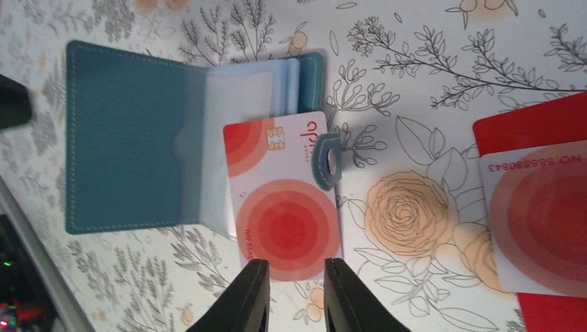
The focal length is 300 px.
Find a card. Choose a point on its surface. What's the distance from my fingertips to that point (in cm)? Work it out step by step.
Where the fingertips would meet: pixel (300, 274), depth ~ 9.5 cm
Card: pixel (288, 232), depth ~ 15.3 cm
Forward = object depth - fingertip depth = 15.3 - 9.5 = 5.8 cm
Right of the fingertips ~ -0.5 cm
Down from the fingertips ~ -0.1 cm
Total distance = sqrt(forward**2 + right**2 + down**2) = sqrt(5.8**2 + (-0.5)**2 + (-0.1)**2) = 5.8 cm
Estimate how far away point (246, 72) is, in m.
0.17
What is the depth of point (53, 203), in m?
0.34
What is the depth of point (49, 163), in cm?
34.4
